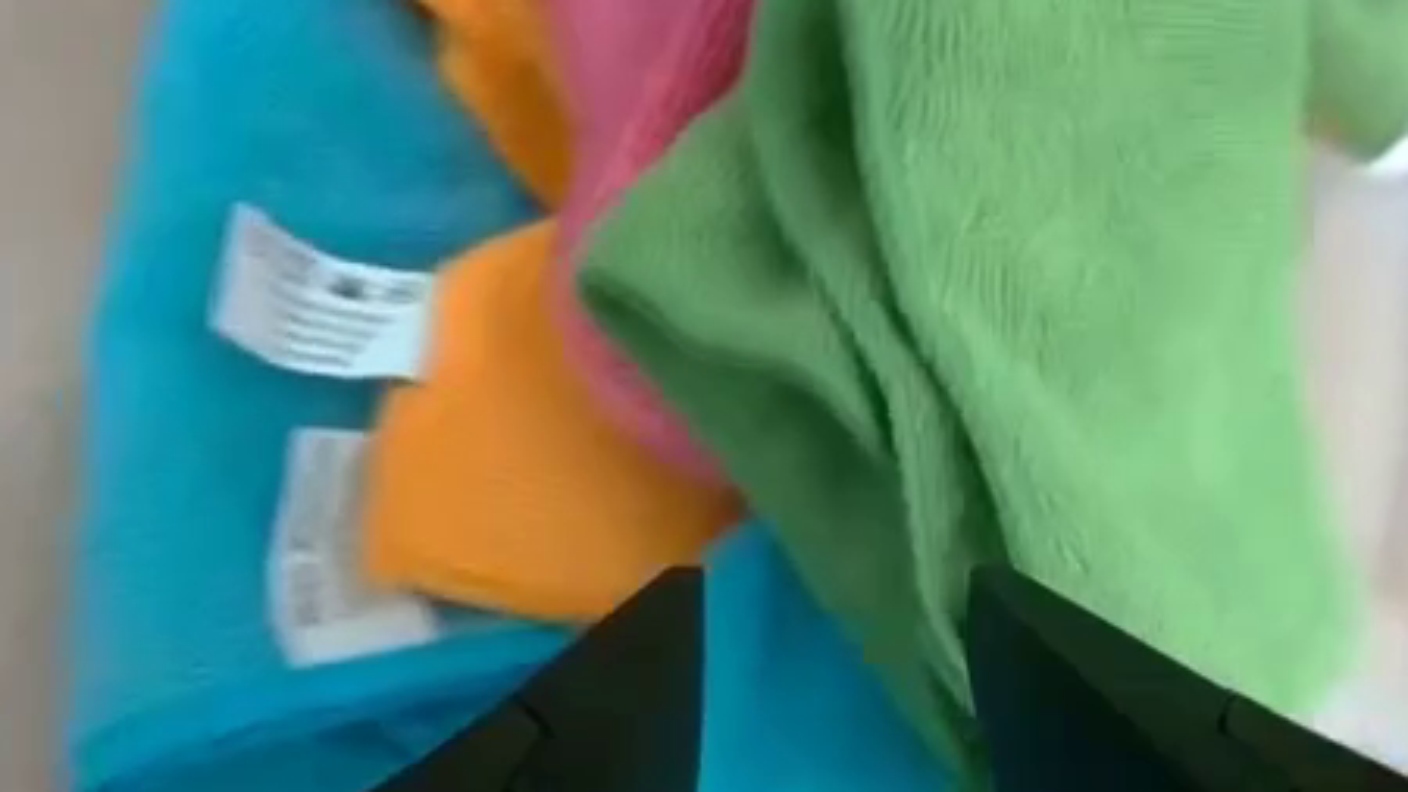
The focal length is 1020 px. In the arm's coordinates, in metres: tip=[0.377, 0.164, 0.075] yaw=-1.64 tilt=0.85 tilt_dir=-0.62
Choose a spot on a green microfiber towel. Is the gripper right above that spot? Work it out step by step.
Green microfiber towel: at (940, 264)
Spot straight below the gripper: (562, 676)
Offset right in the image ≈ 0.015 m
Offset up in the image ≈ 0.045 m
Image right, in the arm's axes = (cos(yaw), sin(yaw)) = (cos(-1.64), sin(-1.64)) = (-0.069, -0.998)
Image up, in the arm's axes = (-sin(yaw), cos(yaw)) = (0.998, -0.069)
Move = offset right × image right + offset up × image up = 0.015 × (-0.069, -0.998) + 0.045 × (0.998, -0.069) = (0.044, -0.018) m
Goal = tip + move = (0.377, 0.164) + (0.044, -0.018) = (0.421, 0.146) m
Distance to move = √(0.044² + (-0.018)²) = 0.048 m
Lined up (within 0.02 m)? 0.048 ≥ 0.02, so no
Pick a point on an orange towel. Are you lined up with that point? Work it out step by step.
Orange towel: at (530, 514)
Spot straight below the gripper: (562, 676)
Offset right in the image ≈ -0.017 m
Offset up in the image ≈ 0.022 m
Image right, in the arm's axes = (cos(yaw), sin(yaw)) = (cos(-1.64), sin(-1.64)) = (-0.069, -0.998)
Image up, in the arm's axes = (-sin(yaw), cos(yaw)) = (0.998, -0.069)
Move = offset right × image right + offset up × image up = -0.017 × (-0.069, -0.998) + 0.022 × (0.998, -0.069) = (0.023, 0.015) m
Goal = tip + move = (0.377, 0.164) + (0.023, 0.015) = (0.400, 0.179) m
Distance to move = √(0.023² + 0.015²) = 0.027 m
Lined up (within 0.02 m)? 0.027 ≥ 0.02, so no
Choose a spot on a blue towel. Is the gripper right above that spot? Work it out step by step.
Blue towel: at (301, 123)
Spot straight below the gripper: (562, 676)
Offset right in the image ≈ -0.058 m
Offset up in the image ≈ 0.082 m
Image right, in the arm's axes = (cos(yaw), sin(yaw)) = (cos(-1.64), sin(-1.64)) = (-0.069, -0.998)
Image up, in the arm's axes = (-sin(yaw), cos(yaw)) = (0.998, -0.069)
Move = offset right × image right + offset up × image up = -0.058 × (-0.069, -0.998) + 0.082 × (0.998, -0.069) = (0.086, 0.052) m
Goal = tip + move = (0.377, 0.164) + (0.086, 0.052) = (0.463, 0.216) m
Distance to move = √(0.086² + 0.052²) = 0.100 m
Lined up (within 0.02 m)? 0.100 ≥ 0.02, so no
